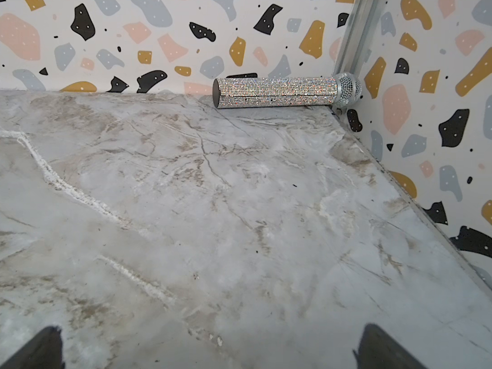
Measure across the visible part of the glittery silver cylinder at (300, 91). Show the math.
True span ≈ 22.1 cm
Opposite edges: (212, 94), (360, 89)
Span in the image = √((360 - 212)² + (94 - 89)²) = 148 px
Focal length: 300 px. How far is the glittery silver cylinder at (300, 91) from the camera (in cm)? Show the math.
Depth = focal length × true span / span in the image = 300 × 22.1 / 148 = 44.8 cm
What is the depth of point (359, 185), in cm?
32.2
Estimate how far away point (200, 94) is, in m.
0.474
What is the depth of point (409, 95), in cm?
39.6
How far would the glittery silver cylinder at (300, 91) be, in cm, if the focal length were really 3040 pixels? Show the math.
Depth = focal length × true span / span in the image = 3040 × 22.1 / 148 = 453.9 cm
